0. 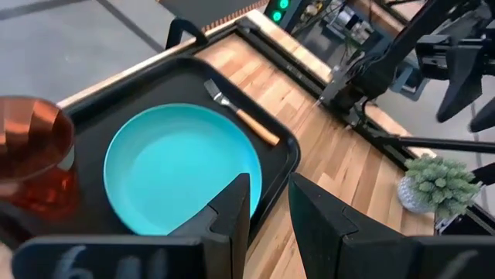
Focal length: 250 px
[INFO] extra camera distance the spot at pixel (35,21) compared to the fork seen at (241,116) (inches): 36.3
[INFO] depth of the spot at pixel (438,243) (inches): 1.4
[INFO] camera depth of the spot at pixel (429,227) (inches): 24.5
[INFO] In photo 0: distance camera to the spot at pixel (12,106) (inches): 9.3
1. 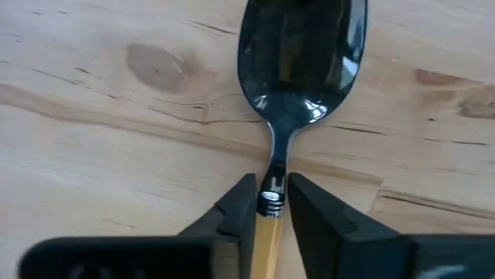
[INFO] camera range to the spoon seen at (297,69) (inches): 3.5
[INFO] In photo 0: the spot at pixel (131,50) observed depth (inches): 64.8
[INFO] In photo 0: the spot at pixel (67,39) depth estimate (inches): 59.0
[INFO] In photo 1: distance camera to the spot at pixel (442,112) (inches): 3.6
